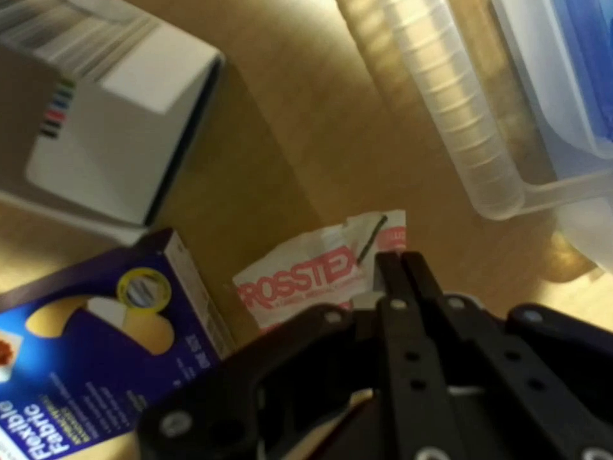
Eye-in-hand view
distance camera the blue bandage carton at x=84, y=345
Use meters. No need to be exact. 0.18 meters
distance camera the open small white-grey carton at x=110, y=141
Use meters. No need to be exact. 0.10 meters
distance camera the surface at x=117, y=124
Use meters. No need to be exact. 0.10 meters
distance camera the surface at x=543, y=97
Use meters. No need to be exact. 0.17 meters
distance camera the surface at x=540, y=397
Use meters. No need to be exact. 0.08 meters
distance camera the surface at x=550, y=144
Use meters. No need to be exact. 0.20 meters
